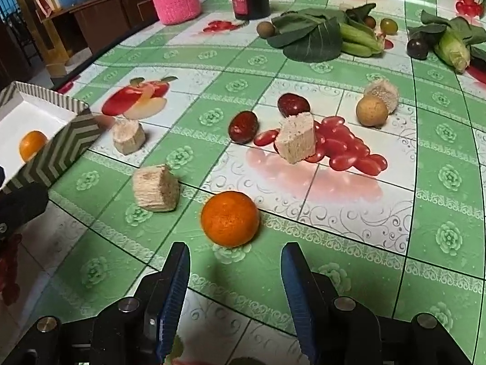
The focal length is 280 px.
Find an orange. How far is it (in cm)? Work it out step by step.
Location: (229, 217)
Edges: (206, 235), (254, 203)
Size in pixels = sqrt((254 - 206)^2 + (235 - 203)^2) = 58 px
Real size: about 3.0 cm
Distance = focal length * real size / size in pixels = 280 * 3.0 / 58 = 14.5 cm
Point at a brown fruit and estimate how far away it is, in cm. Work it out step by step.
Location: (245, 126)
Edges: (228, 127), (258, 127)
Size in pixels = 258 - 228 = 30 px
Real size: about 2.2 cm
Distance = focal length * real size / size in pixels = 280 * 2.2 / 30 = 20.5 cm
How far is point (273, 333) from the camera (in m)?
0.120
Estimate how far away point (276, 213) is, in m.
0.164
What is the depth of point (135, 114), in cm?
25.9
